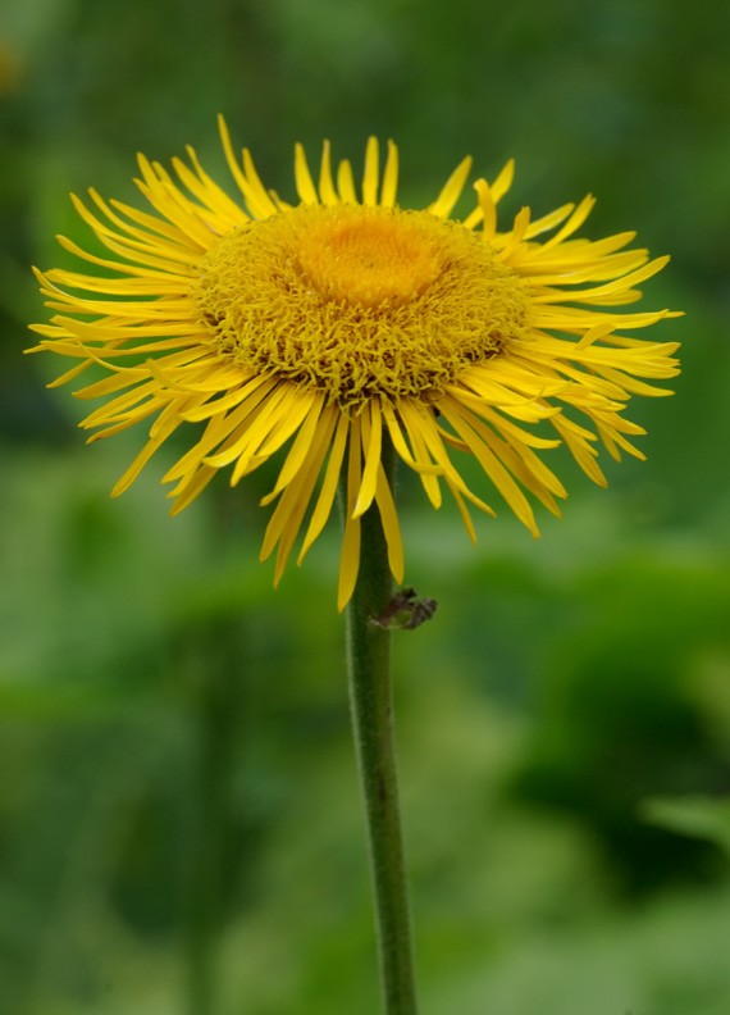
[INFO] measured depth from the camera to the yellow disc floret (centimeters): 19
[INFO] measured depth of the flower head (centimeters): 19
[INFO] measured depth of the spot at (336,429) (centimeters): 18
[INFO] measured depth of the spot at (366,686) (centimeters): 19
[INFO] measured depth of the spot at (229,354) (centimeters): 19
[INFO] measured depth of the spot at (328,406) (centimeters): 19
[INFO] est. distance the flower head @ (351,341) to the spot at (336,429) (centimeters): 1
